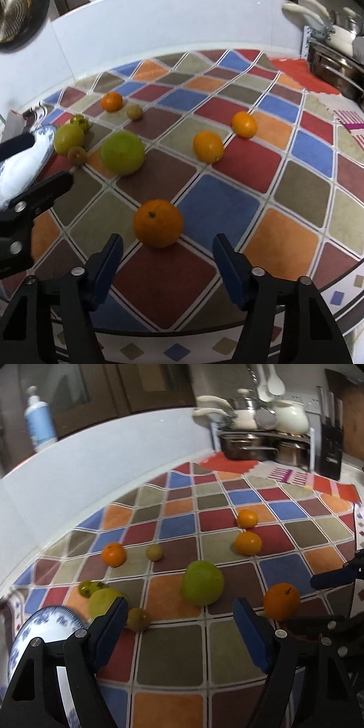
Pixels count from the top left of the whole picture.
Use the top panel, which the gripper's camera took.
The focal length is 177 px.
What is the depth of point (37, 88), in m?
0.347
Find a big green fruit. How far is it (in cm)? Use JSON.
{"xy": [122, 153], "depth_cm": 17.2}
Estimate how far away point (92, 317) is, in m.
0.120
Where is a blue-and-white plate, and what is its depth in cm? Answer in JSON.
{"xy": [22, 169], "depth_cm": 26.2}
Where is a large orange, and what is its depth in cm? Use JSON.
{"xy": [158, 227], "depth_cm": 12.8}
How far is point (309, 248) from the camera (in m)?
0.121
